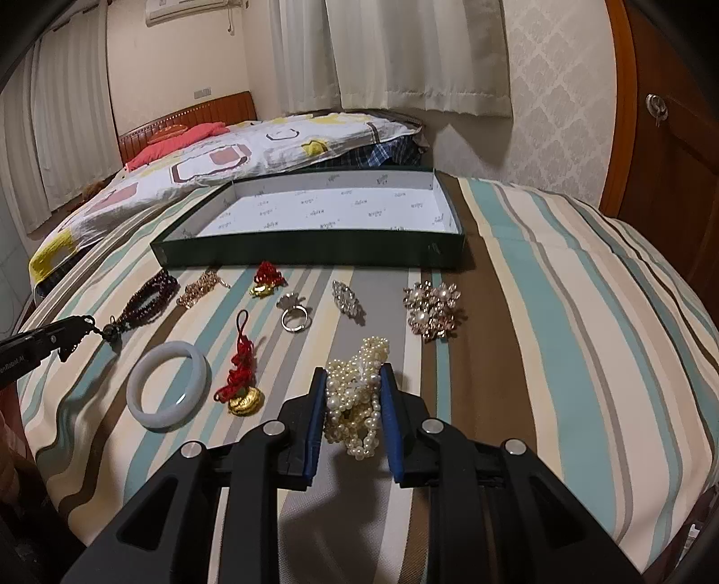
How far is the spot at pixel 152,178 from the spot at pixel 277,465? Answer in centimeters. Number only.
94.6
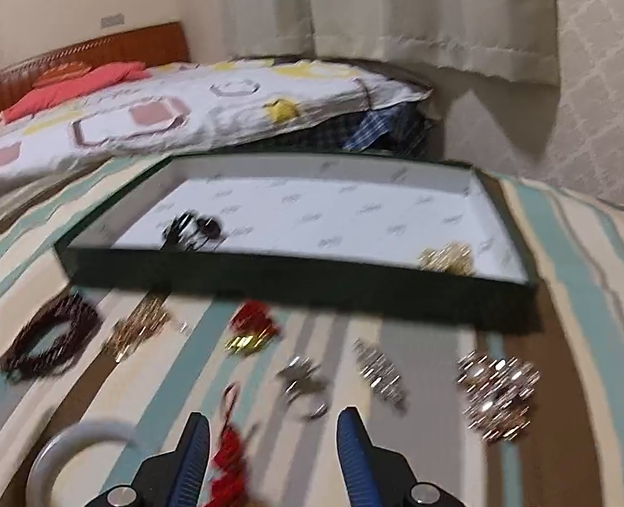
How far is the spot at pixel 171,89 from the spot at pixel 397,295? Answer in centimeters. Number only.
97.1
